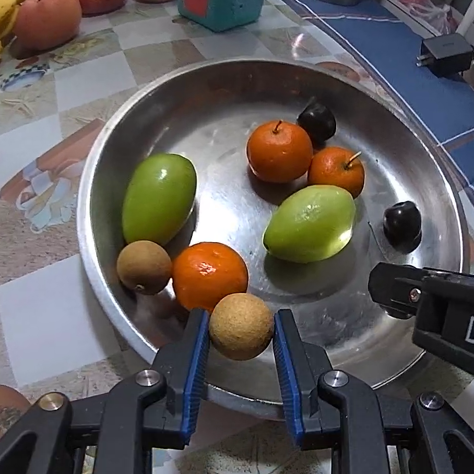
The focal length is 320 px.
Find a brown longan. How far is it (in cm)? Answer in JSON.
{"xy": [143, 267], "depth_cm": 13.7}
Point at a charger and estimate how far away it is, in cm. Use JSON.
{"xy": [449, 50], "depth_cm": 28.8}
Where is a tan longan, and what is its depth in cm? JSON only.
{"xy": [241, 325], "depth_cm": 10.8}
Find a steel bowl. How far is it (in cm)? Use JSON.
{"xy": [435, 173], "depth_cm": 19.4}
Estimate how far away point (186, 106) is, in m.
0.208
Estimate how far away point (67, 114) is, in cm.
21.1
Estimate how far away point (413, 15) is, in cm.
40.8
